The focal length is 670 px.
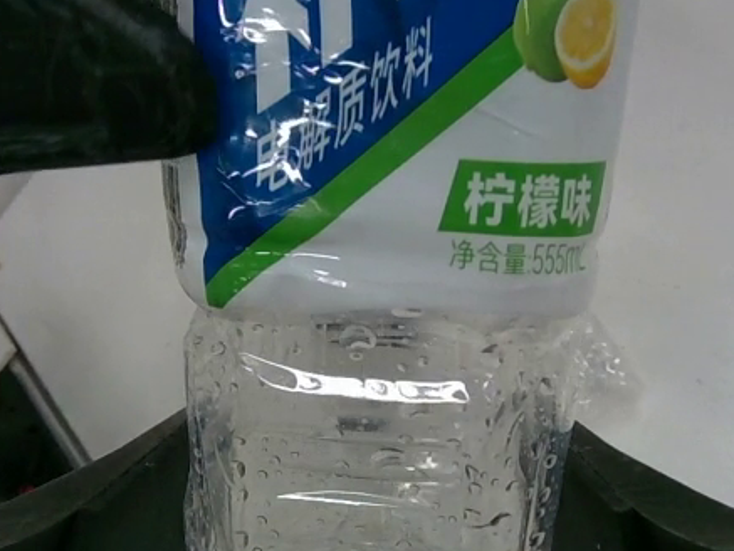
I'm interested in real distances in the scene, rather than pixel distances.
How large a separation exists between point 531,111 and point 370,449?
6.2 cm

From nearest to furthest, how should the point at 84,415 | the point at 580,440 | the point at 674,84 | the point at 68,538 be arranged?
1. the point at 68,538
2. the point at 580,440
3. the point at 674,84
4. the point at 84,415

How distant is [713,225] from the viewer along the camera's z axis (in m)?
0.377

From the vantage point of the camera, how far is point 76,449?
560 millimetres

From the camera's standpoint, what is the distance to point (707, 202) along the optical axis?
0.383m

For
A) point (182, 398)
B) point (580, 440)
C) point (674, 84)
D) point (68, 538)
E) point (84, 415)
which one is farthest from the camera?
point (84, 415)

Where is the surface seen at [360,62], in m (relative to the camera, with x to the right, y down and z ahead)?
(-0.001, -0.025, 0.080)

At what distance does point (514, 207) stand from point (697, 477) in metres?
0.310

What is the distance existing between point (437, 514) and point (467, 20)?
0.263 feet

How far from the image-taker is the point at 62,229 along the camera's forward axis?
0.688 m

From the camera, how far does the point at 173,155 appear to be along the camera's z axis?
0.085 m

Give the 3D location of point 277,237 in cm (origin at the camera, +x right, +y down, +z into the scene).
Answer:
(-1.1, -0.5, 8.7)

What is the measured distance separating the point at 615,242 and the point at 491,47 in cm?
34.9

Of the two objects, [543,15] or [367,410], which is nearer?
[543,15]

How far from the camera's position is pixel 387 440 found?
11.4cm

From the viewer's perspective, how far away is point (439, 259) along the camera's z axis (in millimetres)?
89

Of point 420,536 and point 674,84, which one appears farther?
point 674,84

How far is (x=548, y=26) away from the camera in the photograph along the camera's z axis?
8.0 centimetres

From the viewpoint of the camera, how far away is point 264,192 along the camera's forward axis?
8.5 cm

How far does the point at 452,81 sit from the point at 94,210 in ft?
2.150

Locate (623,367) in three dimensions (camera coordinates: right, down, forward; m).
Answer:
(0.147, 0.052, 0.371)

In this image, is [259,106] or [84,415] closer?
[259,106]
